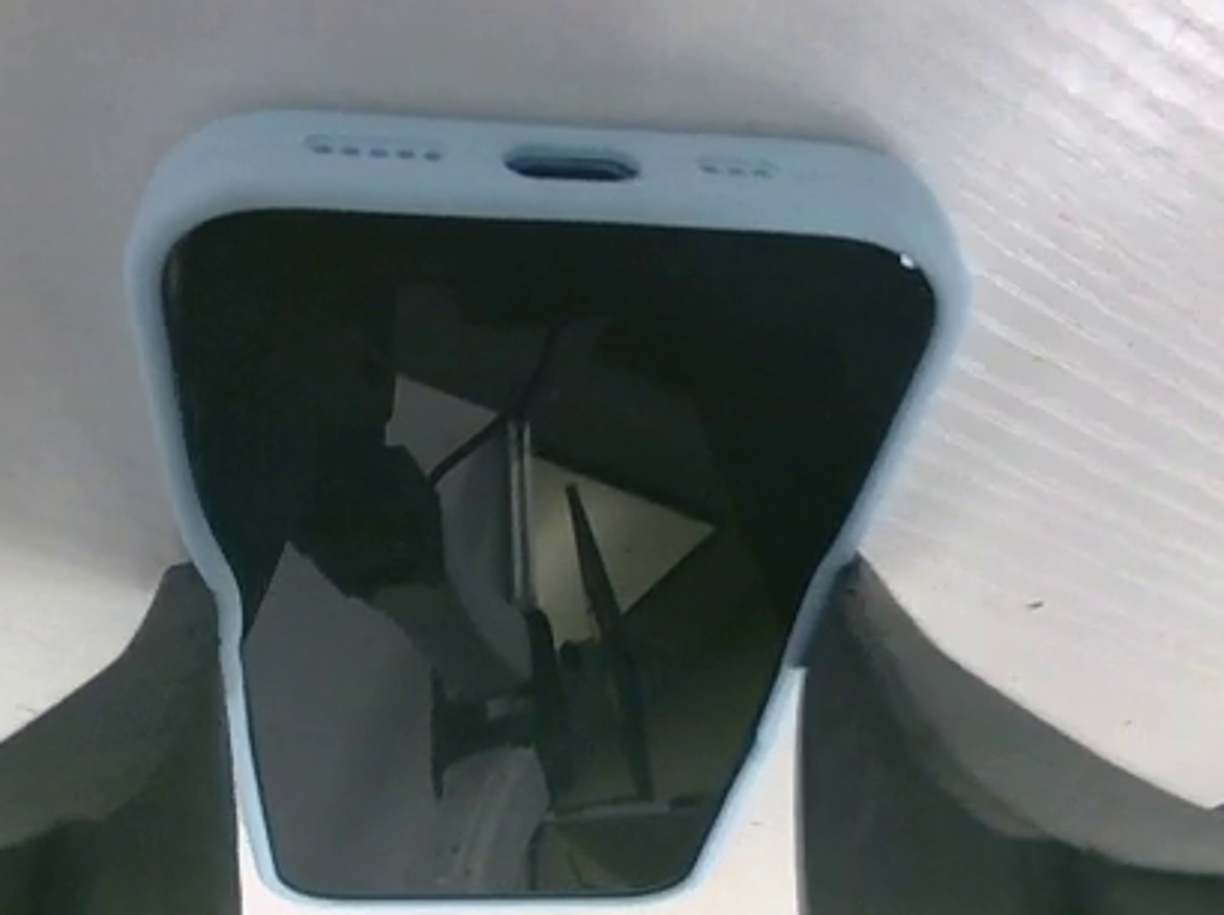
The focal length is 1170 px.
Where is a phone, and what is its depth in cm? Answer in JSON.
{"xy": [537, 414], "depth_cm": 11.3}
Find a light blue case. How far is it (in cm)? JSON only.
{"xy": [264, 159], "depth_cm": 9.5}
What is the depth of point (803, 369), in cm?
11.0
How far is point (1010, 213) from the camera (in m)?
0.110
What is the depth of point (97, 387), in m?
0.123
